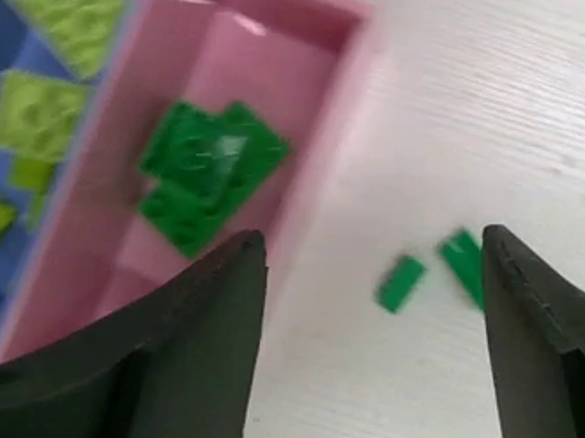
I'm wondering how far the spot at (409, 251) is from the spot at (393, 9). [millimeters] 103 mm
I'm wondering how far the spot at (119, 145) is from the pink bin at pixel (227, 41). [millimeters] 68 mm
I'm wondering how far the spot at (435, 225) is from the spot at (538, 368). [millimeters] 212 mm
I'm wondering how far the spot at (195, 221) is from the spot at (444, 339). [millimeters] 116 mm
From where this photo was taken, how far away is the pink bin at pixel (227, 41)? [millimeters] 299 mm
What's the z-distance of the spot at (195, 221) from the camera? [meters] 0.296 m
